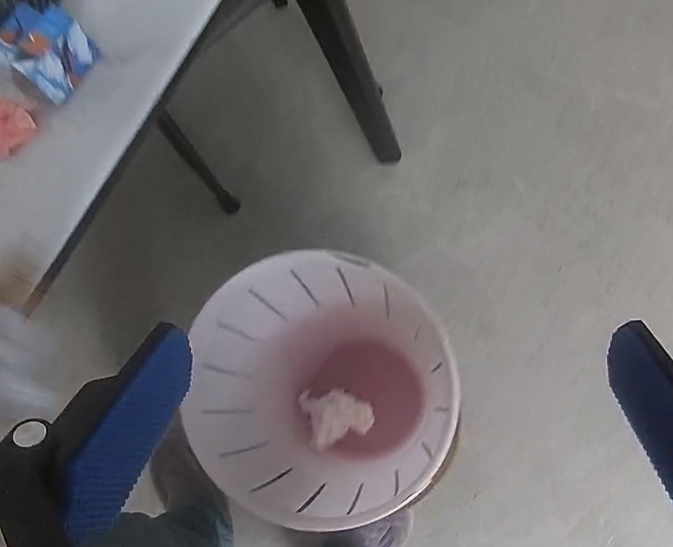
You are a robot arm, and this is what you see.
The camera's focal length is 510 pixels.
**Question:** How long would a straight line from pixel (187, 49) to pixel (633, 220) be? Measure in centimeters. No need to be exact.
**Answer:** ~88 centimeters

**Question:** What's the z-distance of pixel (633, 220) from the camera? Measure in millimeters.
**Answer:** ~852 millimeters

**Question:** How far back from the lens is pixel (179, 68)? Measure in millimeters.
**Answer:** ~266 millimeters

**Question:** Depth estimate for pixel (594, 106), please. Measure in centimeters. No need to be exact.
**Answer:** ~93 centimeters

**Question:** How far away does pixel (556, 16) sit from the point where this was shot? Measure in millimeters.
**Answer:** ~1009 millimeters

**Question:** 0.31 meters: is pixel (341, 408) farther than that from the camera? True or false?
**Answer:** True

